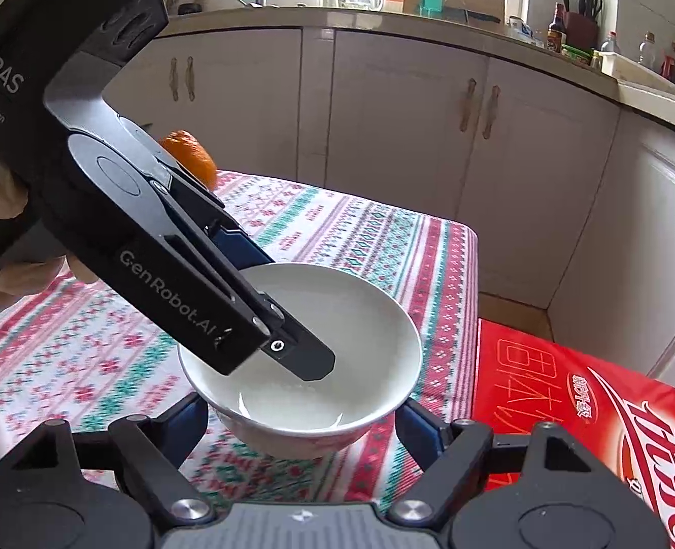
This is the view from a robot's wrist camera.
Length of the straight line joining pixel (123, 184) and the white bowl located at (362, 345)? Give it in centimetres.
Roughly 13.1 cm

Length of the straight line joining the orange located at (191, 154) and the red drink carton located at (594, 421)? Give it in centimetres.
Roughly 46.0 cm

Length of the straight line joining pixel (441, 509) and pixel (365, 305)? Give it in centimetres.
Roughly 13.7 cm

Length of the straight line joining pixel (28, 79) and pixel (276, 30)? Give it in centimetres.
Roughly 97.6 cm

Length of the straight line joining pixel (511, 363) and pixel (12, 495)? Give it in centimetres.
Roughly 31.8 cm

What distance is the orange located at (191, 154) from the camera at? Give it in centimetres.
Roughly 37.6 cm

